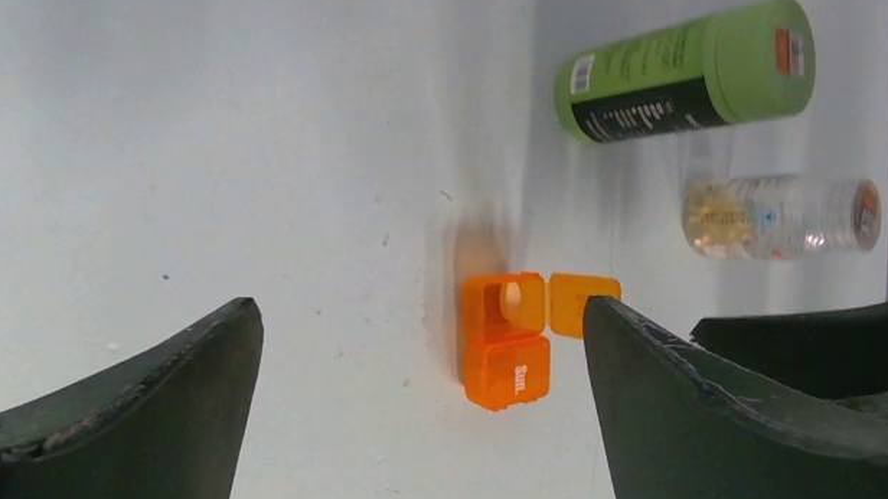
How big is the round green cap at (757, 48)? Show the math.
Physical size ≈ 4.6 cm
Edge pixels: (750, 5), (769, 117)
Size in the image = √((769 - 750)² + (117 - 5)²) = 114 px
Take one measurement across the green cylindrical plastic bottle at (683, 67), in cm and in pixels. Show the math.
Physical size ≈ 4.6 cm
Edge pixels: (672, 27), (700, 127)
Size in the image = √((700 - 672)² + (127 - 27)²) = 104 px
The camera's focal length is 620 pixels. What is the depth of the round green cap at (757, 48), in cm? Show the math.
Depth = focal length · physical size / size in the image = 620 · 4.6 / 114 = 25.0 cm
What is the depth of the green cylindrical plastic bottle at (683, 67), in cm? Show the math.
Depth = focal length · physical size / size in the image = 620 · 4.6 / 104 = 27.4 cm
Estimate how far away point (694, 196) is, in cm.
39.1
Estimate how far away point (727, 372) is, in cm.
9.7
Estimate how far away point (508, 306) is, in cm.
27.3
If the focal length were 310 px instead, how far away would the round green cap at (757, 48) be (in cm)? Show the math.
Depth = focal length · physical size / size in the image = 310 · 4.6 / 114 = 12.5 cm
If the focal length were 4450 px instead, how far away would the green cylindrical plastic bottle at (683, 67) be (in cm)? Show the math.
Depth = focal length · physical size / size in the image = 4450 · 4.6 / 104 = 196.8 cm
